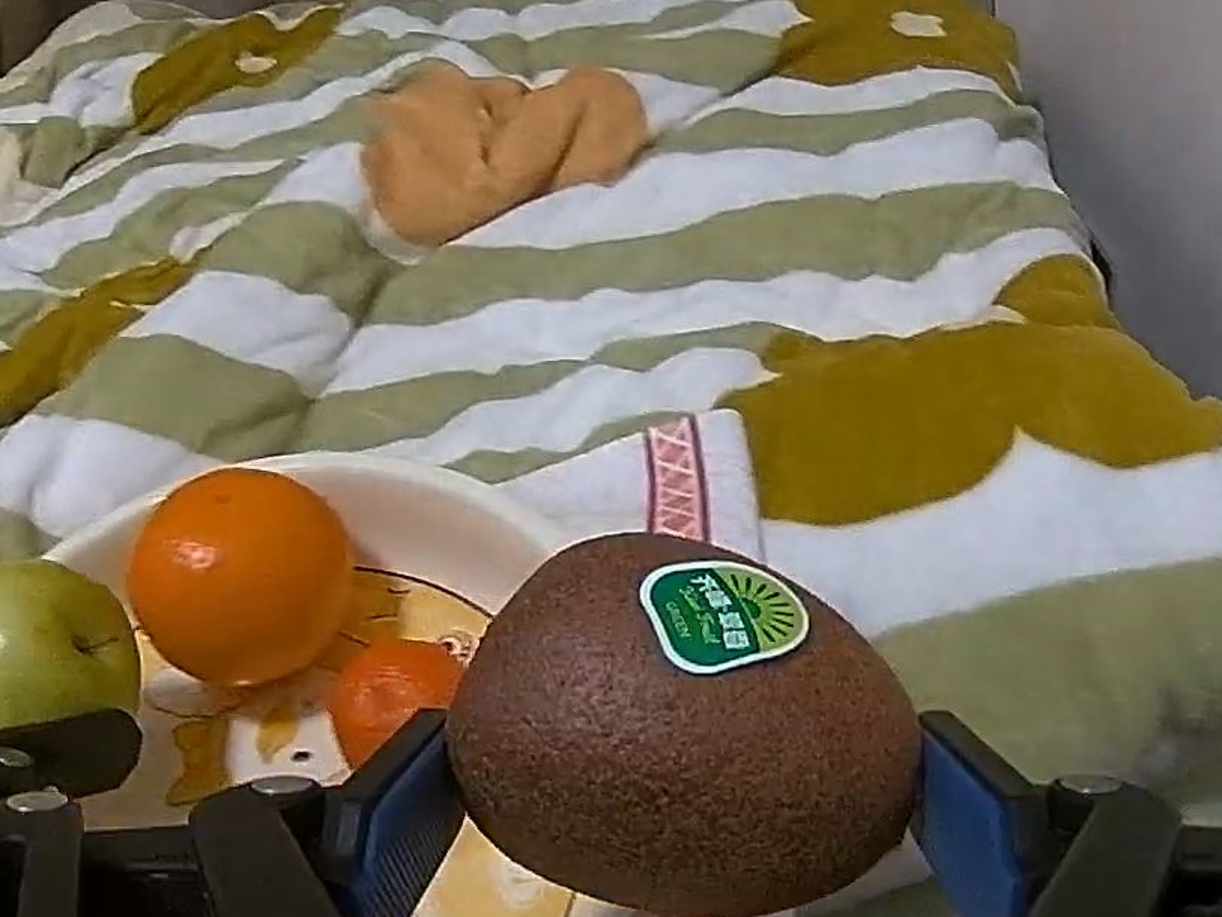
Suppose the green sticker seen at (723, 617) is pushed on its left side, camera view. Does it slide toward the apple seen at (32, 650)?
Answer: No.
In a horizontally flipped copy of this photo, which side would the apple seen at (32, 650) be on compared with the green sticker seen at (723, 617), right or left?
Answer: Right.
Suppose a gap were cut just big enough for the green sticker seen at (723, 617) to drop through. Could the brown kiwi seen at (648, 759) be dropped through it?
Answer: No.
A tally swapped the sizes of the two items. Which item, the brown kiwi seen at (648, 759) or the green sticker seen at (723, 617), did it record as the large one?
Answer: The green sticker.
